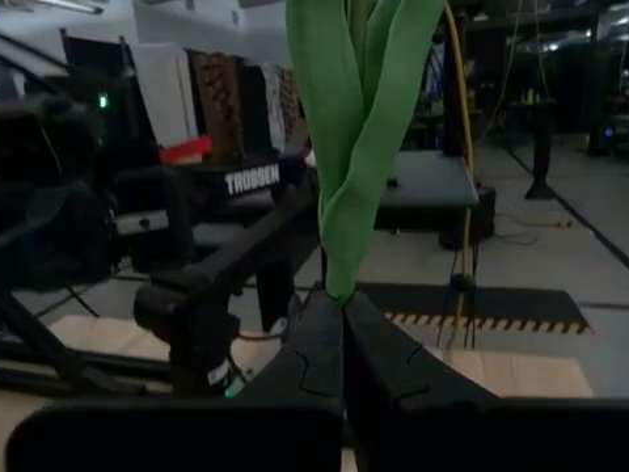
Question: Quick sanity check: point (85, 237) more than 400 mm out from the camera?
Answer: No

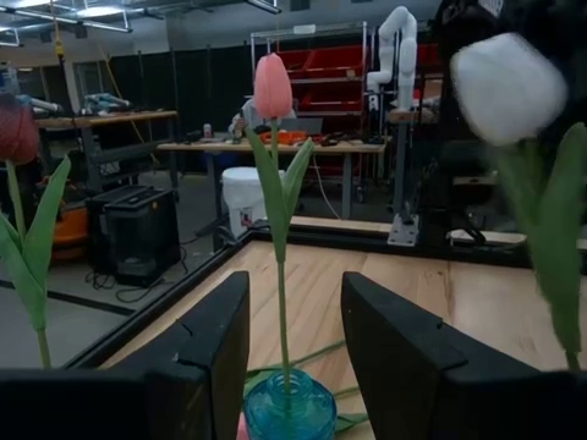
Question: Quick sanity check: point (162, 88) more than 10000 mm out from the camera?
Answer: No

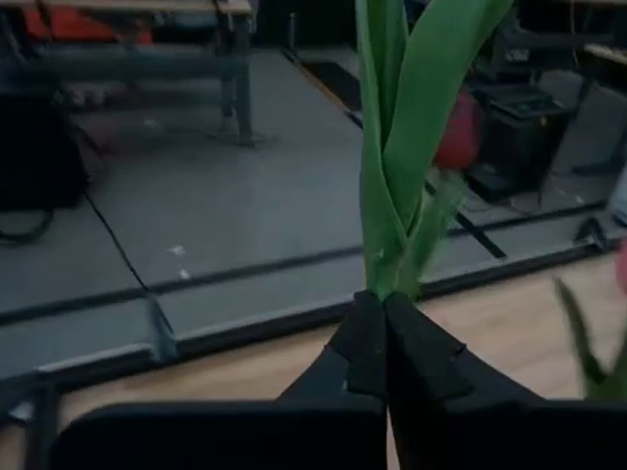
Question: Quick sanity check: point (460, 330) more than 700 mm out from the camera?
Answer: No

